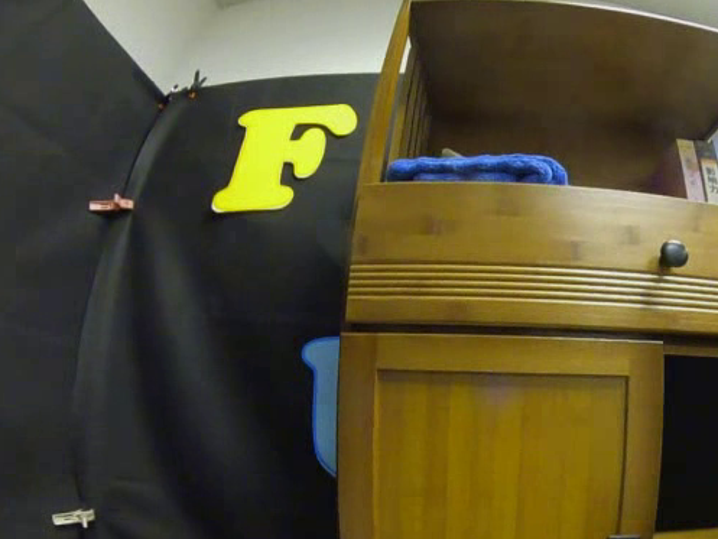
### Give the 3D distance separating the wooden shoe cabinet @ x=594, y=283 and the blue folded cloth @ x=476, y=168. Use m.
0.195 m

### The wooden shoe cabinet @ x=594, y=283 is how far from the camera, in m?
0.355 m

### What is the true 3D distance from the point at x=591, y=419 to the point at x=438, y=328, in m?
0.158 m

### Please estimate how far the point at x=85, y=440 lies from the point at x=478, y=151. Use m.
1.021 m

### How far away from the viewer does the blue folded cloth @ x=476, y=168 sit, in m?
0.473 m

